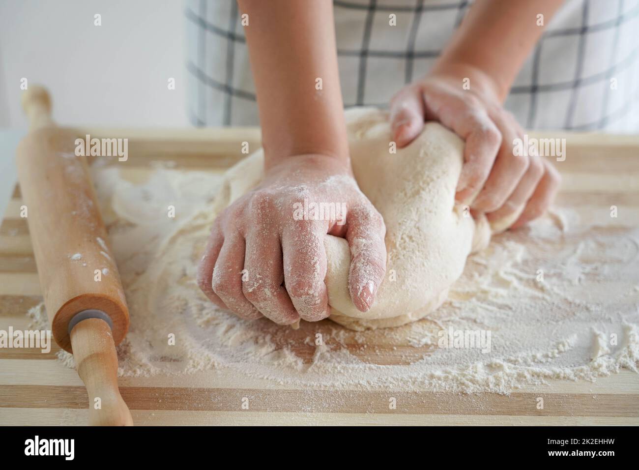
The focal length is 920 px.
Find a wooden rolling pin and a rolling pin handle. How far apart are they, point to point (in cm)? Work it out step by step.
Wooden rolling pin: pixel (72, 257), depth ~ 51.9 cm
Rolling pin handle: pixel (99, 368), depth ~ 47.8 cm
Difference in the image plane ~ 6.2 cm
Depth difference = 51.9 - 47.8 = 4.1 cm
Straight-line distance = sqrt(difference in the image plane**2 + depth difference**2) = sqrt(6.2**2 + 4.1**2) = 7.4 cm
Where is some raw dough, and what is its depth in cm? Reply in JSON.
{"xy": [404, 214], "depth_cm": 54.6}
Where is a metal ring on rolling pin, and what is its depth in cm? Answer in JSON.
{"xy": [89, 316], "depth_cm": 49.7}
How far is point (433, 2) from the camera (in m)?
0.698
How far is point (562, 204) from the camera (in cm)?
66.9
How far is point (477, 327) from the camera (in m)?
0.546
